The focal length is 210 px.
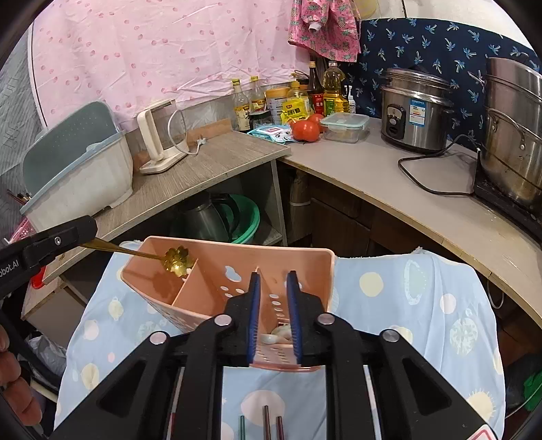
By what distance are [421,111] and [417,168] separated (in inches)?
7.04

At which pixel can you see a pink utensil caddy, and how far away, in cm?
(306, 267), 15.6 cm

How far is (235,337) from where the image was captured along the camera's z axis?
7.1 cm

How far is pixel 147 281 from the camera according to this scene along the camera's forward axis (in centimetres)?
19.1

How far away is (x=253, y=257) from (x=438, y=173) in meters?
0.56

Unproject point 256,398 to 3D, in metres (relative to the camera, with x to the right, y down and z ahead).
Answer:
(-0.017, 0.200, 0.176)

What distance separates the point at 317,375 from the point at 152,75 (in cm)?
92.3

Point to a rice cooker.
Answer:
(415, 110)

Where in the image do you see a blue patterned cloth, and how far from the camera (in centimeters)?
(408,305), 22.2 centimeters

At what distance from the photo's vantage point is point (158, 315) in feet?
0.92

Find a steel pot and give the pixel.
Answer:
(514, 133)

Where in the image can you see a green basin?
(247, 216)

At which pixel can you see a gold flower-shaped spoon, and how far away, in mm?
(177,258), 197 mm

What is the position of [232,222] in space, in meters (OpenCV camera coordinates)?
(-0.139, 0.009, 0.756)

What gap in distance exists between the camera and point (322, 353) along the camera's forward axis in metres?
0.06

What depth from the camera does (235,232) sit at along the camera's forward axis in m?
0.78

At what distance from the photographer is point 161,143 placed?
61.1 centimetres

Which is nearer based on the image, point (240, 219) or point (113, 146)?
point (113, 146)

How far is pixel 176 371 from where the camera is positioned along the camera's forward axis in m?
0.06

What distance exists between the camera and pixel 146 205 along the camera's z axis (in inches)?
17.77

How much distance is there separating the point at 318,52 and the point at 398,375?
1085 millimetres

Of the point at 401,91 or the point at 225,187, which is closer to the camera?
the point at 401,91
